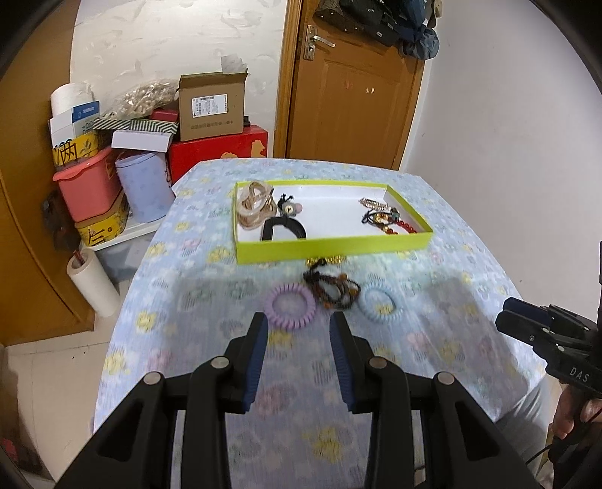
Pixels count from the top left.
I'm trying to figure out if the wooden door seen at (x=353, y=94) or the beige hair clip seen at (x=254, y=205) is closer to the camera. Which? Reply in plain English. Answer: The beige hair clip.
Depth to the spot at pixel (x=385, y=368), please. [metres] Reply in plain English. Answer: 0.072 m or so.
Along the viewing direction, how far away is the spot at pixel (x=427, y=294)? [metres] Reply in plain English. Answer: Its depth is about 0.253 m.
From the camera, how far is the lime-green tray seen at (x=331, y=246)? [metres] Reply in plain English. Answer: Depth: 0.267 m.
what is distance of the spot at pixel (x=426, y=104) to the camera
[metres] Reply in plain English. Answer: 1.098 m from the camera.
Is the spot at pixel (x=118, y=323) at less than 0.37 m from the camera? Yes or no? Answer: Yes.
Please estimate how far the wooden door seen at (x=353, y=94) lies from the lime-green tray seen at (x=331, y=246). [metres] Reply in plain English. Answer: Just about 1.083 m.
